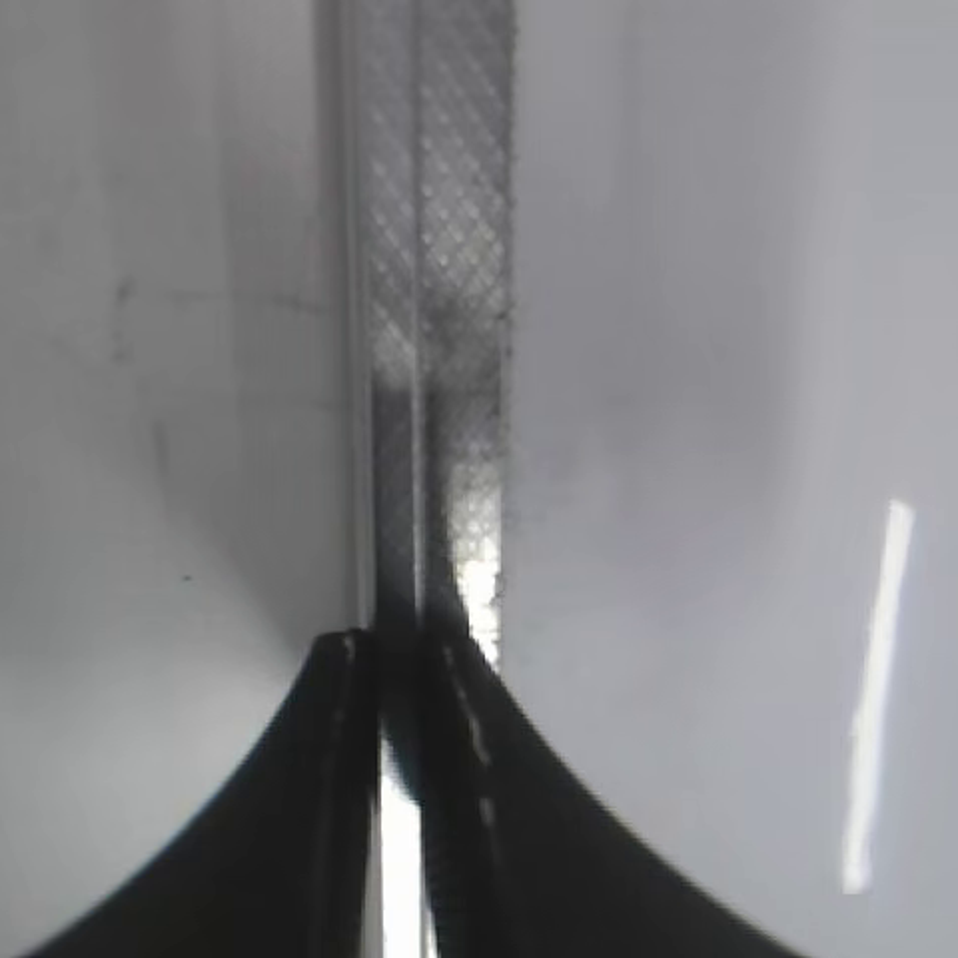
Question: The frame strip at pixel (434, 298), left or right of the fingertips, and how much?
Answer: 6 mm right.

